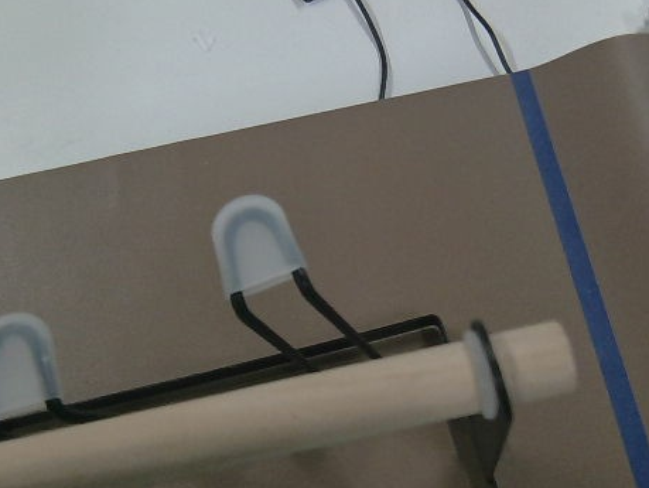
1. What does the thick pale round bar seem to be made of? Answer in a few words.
Light-coloured wood
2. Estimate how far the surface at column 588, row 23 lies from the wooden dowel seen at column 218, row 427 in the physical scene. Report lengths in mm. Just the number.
475
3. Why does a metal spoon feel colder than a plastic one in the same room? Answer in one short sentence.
Metal conducts heat away from your hand faster than plastic does.
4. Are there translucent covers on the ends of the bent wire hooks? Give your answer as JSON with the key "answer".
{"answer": "yes"}
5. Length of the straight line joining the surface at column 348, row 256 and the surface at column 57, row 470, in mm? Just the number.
223
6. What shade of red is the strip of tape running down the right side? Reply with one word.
Blue
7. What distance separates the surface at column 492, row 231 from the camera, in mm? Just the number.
327
